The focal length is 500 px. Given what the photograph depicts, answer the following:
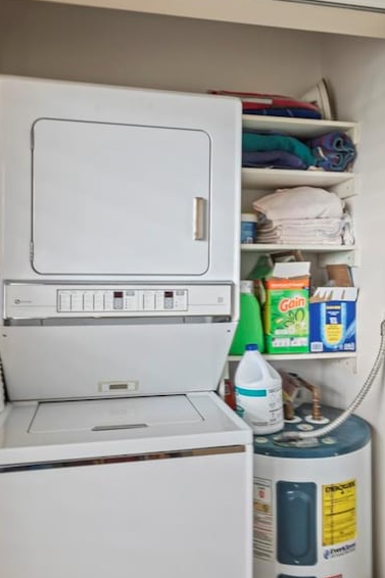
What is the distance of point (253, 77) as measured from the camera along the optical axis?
7.98ft

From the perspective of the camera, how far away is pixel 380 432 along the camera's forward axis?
6.67 ft

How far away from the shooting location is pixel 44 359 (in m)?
1.72

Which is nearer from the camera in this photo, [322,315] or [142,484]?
[142,484]

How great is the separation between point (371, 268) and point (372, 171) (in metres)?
0.41

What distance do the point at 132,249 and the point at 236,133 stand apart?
0.56 metres

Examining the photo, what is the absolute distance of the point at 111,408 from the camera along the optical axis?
69.7 inches

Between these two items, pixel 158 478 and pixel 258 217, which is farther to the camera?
pixel 258 217

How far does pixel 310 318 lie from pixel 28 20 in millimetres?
1846

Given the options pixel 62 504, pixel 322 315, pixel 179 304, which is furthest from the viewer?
pixel 322 315

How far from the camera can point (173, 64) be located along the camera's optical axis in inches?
92.4

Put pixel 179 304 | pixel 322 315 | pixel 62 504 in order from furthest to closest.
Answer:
pixel 322 315 > pixel 179 304 > pixel 62 504

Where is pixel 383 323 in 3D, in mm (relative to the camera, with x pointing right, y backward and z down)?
(743, -1941, 131)

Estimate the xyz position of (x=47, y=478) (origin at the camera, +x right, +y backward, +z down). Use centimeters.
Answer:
(-41, -141, 53)

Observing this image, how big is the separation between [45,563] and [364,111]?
6.70ft

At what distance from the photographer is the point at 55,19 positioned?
2.24m

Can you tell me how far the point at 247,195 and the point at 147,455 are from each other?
54.3 inches

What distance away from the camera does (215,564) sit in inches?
60.2

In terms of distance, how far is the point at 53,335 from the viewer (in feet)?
5.44

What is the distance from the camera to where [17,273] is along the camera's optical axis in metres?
1.59

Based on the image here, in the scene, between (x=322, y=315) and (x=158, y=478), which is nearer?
(x=158, y=478)

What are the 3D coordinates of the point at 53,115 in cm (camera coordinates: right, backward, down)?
(-45, -159, -56)

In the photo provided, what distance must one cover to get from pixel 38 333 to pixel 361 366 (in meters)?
1.35
